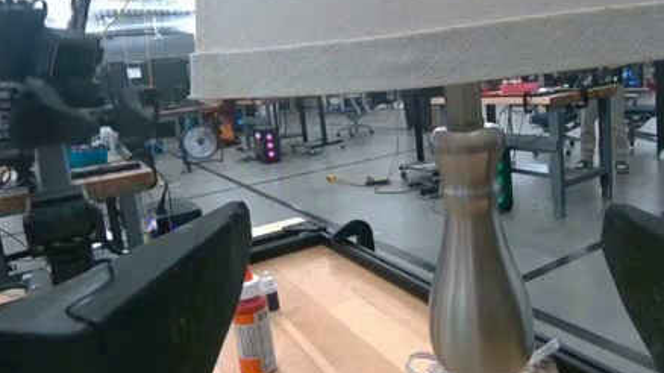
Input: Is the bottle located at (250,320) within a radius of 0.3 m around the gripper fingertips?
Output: no
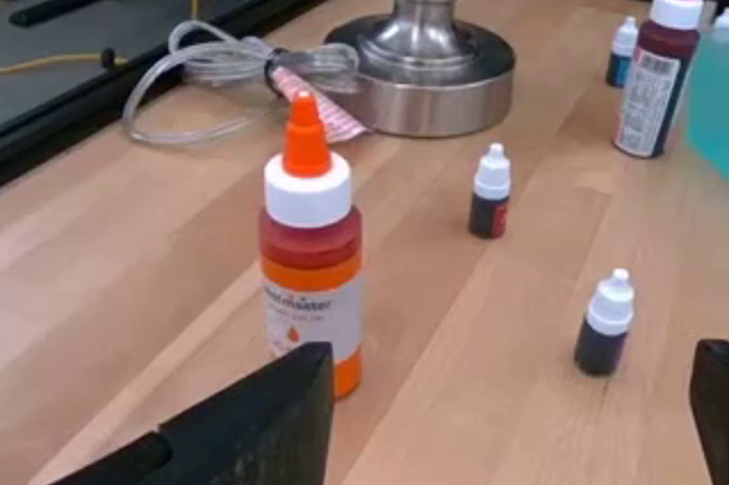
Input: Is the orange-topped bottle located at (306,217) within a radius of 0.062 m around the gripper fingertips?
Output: no
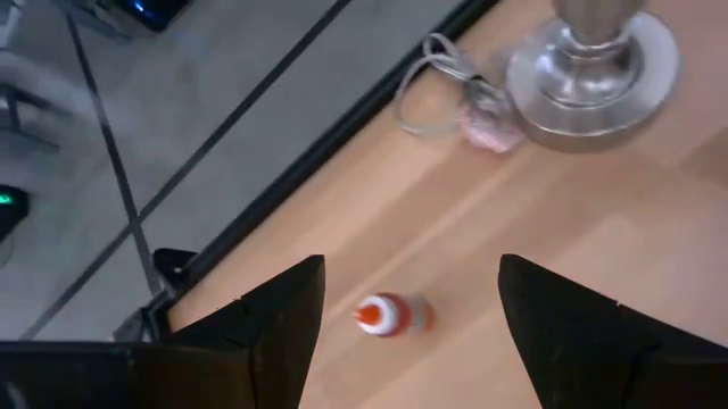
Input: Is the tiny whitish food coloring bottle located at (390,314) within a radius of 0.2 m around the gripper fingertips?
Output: yes
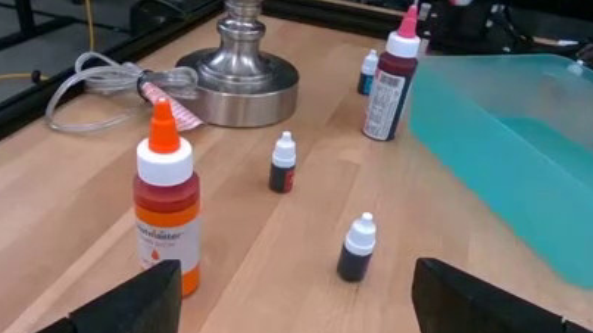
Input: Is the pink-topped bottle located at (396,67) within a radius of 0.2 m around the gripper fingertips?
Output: no
